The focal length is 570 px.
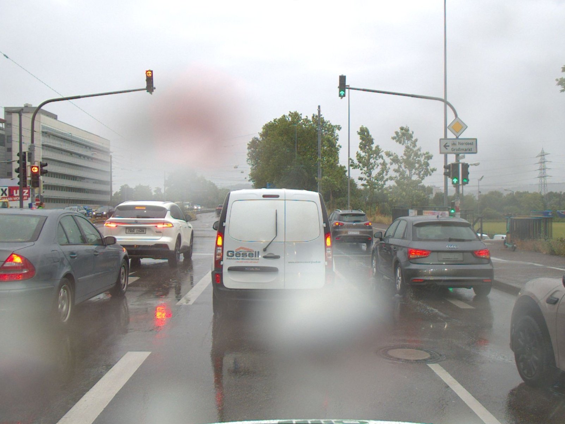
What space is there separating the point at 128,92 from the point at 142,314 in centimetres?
1140

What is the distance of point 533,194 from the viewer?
22249mm

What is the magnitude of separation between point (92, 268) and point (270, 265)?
8.71 ft

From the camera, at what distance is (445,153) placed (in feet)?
75.4

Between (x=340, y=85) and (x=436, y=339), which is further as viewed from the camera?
(x=340, y=85)

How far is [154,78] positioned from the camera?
22714mm

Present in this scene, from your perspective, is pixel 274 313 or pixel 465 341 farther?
pixel 465 341

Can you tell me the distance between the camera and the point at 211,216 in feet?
25.0

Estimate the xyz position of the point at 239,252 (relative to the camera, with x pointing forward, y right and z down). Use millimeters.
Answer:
(7596, -574, 513)

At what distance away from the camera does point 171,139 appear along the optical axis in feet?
46.8

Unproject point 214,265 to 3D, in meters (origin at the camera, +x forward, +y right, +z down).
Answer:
(7.73, -0.92, 0.69)

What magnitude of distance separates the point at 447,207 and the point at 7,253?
25930 mm

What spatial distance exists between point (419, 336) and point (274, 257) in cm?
342

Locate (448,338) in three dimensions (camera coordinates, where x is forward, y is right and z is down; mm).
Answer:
(9670, 2826, 2052)

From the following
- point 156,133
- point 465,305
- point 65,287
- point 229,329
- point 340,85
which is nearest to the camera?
point 65,287

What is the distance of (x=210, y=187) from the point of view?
7.63 m

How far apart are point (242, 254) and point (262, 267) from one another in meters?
0.32

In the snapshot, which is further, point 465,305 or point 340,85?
point 340,85

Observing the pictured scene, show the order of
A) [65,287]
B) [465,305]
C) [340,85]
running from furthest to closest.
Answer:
[340,85] → [465,305] → [65,287]

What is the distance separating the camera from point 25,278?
6.12 meters

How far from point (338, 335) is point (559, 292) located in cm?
334

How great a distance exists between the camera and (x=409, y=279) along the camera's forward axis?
32.2 feet

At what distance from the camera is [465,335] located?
9.79m
